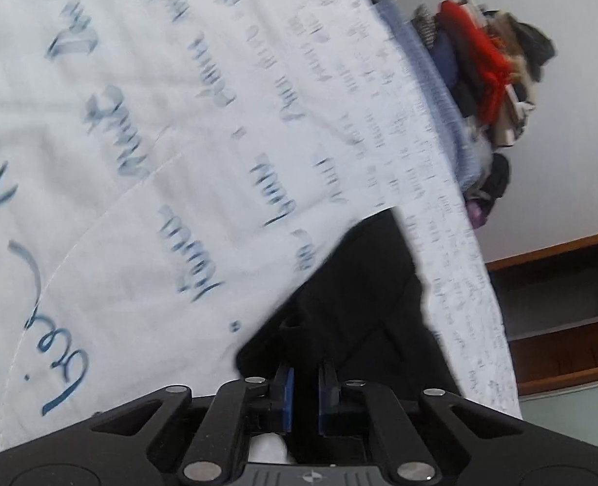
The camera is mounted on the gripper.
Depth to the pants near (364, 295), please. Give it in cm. Depth: 21.2 cm.
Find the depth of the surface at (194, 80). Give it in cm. About 17.2 cm from the camera.
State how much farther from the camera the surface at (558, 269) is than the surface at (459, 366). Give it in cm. Depth difference is 265.5 cm.
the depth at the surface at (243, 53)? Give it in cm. The camera is 21.5 cm from the surface at (243, 53).
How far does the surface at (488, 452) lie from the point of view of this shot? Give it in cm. Maybe 5.7 cm.
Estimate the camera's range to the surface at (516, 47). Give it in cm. Estimated at 152.2 cm.
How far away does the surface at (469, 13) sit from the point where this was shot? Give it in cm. I'd estimate 154.5 cm.
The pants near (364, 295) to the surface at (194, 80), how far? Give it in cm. Roughly 15.5 cm in a straight line.
